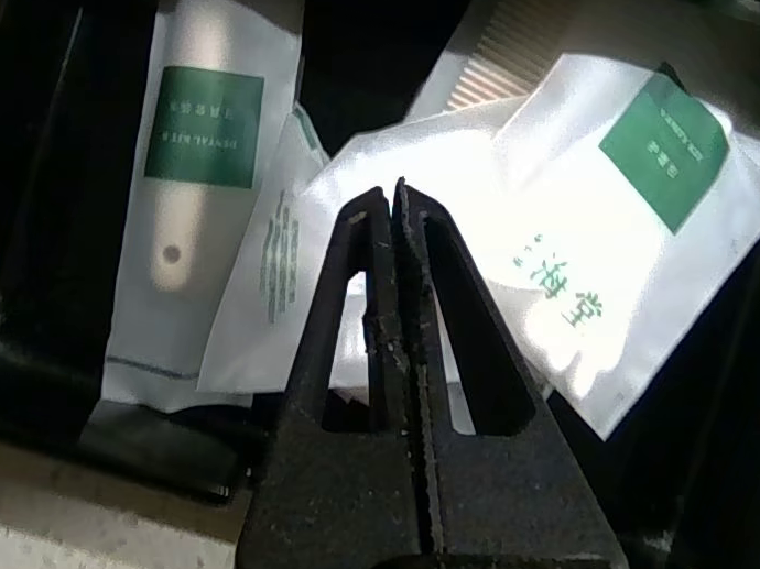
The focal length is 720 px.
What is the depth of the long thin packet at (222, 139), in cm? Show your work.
Real span ≈ 3.3 cm
Edges: (141, 127), (274, 147)
Span in the image = sqrt((274 - 141)^2 + (147 - 127)^2) = 134 px
Depth = focal length * real span / span in the image = 720 * 3.3 / 134 = 17.7 cm
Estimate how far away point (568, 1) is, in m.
0.169
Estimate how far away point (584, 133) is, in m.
0.165
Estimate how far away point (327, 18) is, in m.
0.190
